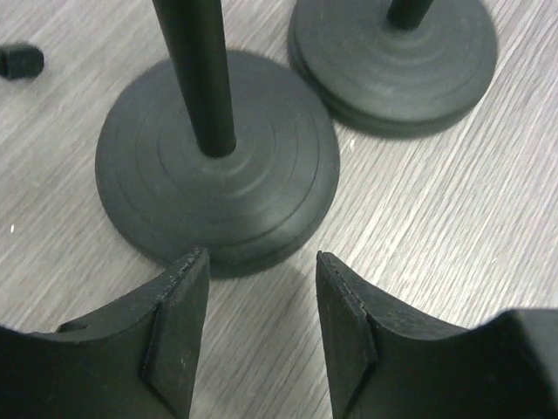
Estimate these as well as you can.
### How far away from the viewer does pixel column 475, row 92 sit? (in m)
0.189 metres

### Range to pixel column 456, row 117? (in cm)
19.0 centimetres

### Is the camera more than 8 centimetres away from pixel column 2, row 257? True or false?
True

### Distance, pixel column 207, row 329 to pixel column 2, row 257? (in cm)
9.7 centimetres

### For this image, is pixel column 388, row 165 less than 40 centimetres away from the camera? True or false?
True

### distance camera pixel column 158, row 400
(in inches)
3.1 inches

